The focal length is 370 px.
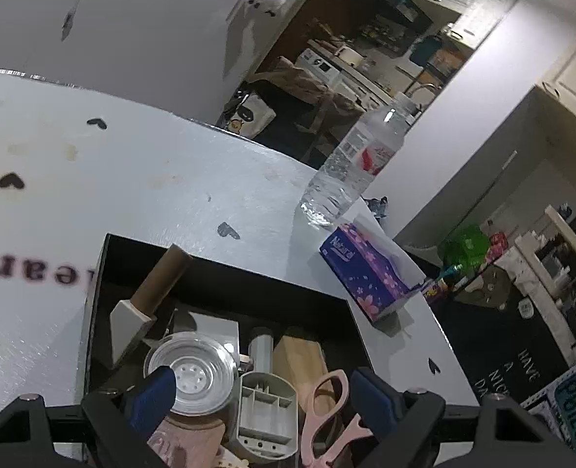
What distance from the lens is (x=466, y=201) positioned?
174.5cm

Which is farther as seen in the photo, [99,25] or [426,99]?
[426,99]

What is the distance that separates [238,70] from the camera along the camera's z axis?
1.08m

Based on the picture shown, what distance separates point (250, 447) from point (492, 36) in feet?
7.00

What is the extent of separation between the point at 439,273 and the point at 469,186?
1.551 ft

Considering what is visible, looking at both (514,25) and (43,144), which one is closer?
(43,144)

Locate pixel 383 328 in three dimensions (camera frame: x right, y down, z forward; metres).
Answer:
(0.122, 0.116, 0.440)

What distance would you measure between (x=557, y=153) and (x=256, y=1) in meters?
1.75

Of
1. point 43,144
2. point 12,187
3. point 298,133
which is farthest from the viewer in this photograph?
point 298,133

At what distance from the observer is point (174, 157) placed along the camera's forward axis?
0.45m

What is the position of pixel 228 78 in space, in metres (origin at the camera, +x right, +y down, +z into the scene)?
(-0.179, -0.502, 1.087)

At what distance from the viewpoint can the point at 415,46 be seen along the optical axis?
2.57 m

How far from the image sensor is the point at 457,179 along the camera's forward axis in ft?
5.35

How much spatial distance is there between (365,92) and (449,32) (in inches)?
27.98

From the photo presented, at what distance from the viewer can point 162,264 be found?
0.21 metres

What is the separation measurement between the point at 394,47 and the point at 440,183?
1699 mm

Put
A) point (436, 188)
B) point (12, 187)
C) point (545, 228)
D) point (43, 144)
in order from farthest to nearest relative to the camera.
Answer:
point (436, 188) > point (545, 228) > point (43, 144) > point (12, 187)

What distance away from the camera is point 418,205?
1.75 metres

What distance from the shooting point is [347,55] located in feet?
8.35

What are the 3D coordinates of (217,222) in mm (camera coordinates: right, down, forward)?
(-77, -14, 400)

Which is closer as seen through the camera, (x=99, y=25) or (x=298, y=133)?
(x=99, y=25)

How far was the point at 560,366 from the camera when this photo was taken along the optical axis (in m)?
1.06

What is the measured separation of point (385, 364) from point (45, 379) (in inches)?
13.48
